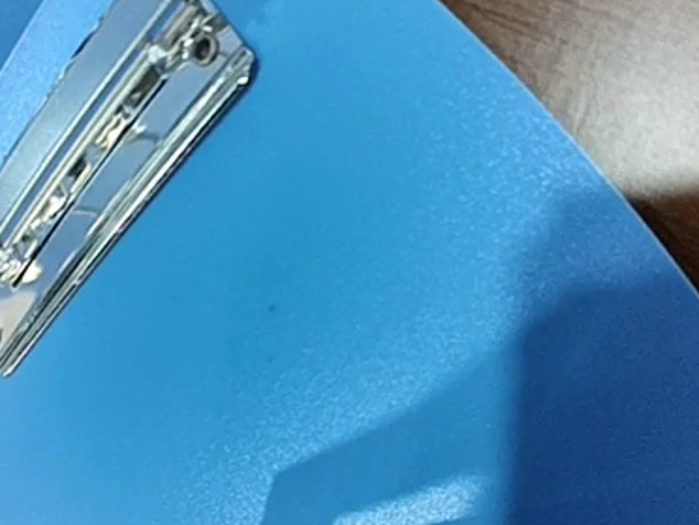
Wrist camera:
How far away from the viewer does the folder seen at (410, 292) sit? I need it in mm. -> About 95 millimeters.
Does the gap between the lens and the spot at (42, 63) exceed 50 millimeters? Answer yes or no. -> yes
From this vantage point, how far off is the spot at (555, 119)? I need it in mm. -> Approximately 85 millimeters.
